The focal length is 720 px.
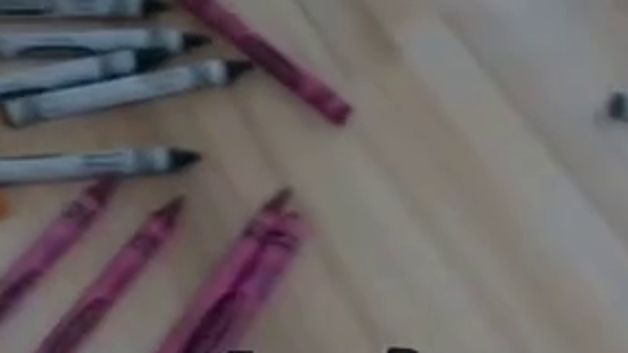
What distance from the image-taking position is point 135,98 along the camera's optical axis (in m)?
0.258

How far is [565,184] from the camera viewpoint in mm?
263

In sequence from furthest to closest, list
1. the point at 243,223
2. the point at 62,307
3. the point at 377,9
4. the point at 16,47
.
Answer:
the point at 377,9 → the point at 16,47 → the point at 243,223 → the point at 62,307

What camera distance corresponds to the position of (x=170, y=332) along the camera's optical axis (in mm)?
218

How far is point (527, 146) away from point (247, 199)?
10.3 centimetres

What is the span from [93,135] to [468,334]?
145mm

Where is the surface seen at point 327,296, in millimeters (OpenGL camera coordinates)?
(4, -39, -232)

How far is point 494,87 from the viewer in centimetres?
28.0

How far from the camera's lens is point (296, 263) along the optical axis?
236 millimetres

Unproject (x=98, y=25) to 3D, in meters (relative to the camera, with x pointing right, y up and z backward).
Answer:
(-0.083, 0.057, -0.276)

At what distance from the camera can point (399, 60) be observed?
28.2cm

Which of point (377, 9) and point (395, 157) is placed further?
point (377, 9)

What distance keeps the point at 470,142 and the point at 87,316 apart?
5.79 inches

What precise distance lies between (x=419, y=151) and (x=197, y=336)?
0.343 feet

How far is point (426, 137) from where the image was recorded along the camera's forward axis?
26.6 centimetres

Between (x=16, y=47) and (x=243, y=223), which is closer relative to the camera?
(x=243, y=223)

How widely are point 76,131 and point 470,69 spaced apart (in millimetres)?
148

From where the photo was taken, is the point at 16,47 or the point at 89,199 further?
the point at 16,47

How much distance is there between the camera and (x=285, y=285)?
0.760 feet

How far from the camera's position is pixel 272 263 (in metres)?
0.229

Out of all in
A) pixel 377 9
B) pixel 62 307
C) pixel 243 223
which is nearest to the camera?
pixel 62 307

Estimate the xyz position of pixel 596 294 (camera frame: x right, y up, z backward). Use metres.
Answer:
(0.092, -0.040, -0.243)

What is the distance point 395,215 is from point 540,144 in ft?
0.205
